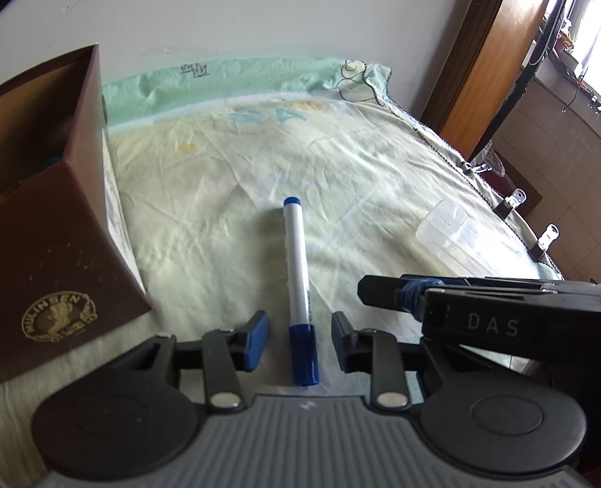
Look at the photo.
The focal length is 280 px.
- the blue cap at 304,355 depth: 0.145 m
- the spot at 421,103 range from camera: 0.544 m
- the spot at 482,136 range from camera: 0.704 m
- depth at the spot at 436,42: 0.408 m
